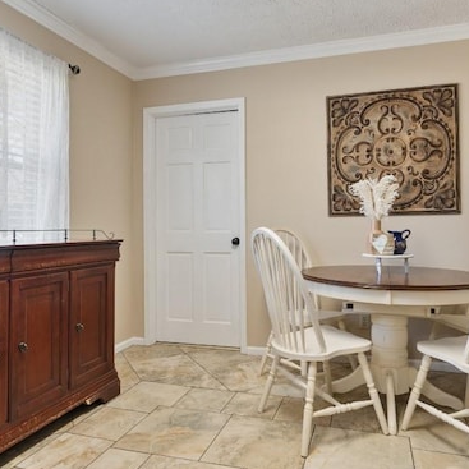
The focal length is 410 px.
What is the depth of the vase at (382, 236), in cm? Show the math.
Edge pixels: (381, 219), (381, 254)
Real size ≈ 21.2 cm
Size in pixels = 254 - 219 = 35 px
Distance = focal length × real size / size in pixels = 410 × 21.2 / 35 = 248.3 cm
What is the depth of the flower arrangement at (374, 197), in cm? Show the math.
Edge pixels: (349, 189), (399, 189)
Real size ≈ 31.3 cm
Size in pixels = 399 - 349 = 50 px
Distance = focal length × real size / size in pixels = 410 × 31.3 / 50 = 256.7 cm
